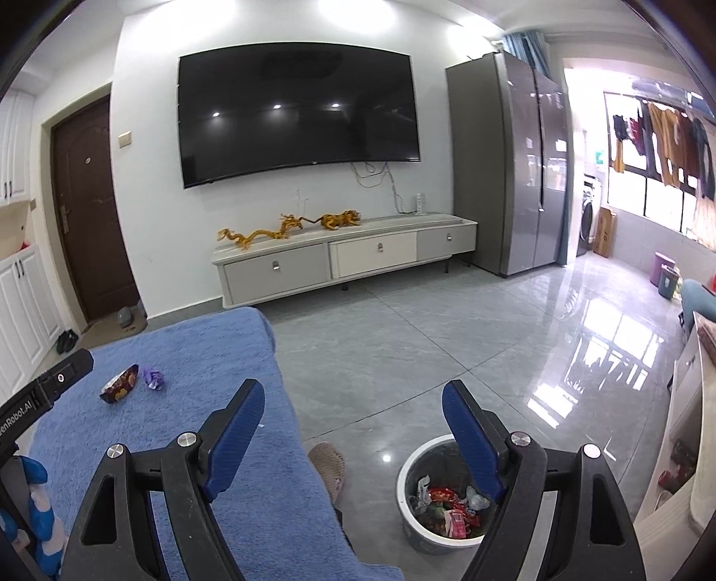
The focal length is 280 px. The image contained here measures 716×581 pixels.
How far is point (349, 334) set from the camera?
136.0cm

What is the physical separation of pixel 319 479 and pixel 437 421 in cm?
67.9

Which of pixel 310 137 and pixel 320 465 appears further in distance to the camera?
pixel 310 137

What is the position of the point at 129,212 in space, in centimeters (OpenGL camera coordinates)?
(-133.9, 59.1, -115.6)

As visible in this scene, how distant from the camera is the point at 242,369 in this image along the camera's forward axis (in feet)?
1.377

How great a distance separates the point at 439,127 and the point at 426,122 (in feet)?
0.466

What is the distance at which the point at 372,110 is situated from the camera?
4.733 feet

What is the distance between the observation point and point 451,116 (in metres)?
1.715

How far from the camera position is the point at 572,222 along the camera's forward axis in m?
1.899

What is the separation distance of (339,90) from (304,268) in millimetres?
1168

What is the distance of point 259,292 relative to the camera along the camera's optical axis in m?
1.445

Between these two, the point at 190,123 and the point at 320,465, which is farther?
the point at 190,123

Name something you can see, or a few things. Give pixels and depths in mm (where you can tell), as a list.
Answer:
- white-rimmed trash bin (441, 494): 522 mm
- pale cabinet (684, 438)
- brown wrapper (120, 384)

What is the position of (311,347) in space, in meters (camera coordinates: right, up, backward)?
(-0.197, -0.172, -1.274)

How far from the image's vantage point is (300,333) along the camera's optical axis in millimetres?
1387

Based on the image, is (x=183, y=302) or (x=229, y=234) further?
(x=183, y=302)

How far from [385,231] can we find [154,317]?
1.611 meters

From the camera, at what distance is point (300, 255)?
146.1cm
